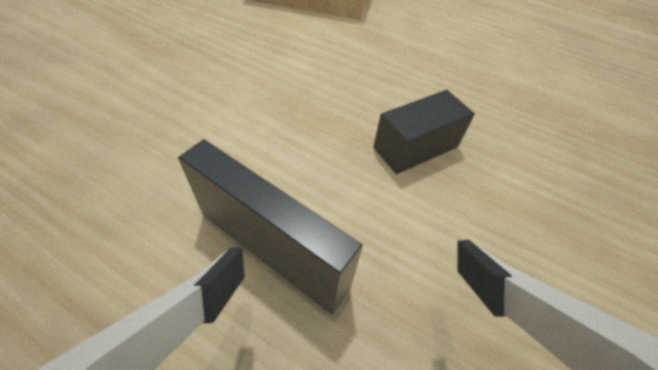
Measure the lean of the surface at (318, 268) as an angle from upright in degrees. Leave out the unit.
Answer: 0
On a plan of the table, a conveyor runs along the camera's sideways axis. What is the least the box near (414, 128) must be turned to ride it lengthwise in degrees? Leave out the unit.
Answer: 30
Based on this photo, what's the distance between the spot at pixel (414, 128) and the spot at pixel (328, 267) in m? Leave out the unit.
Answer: 0.142
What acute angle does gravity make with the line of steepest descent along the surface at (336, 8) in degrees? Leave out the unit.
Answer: 0
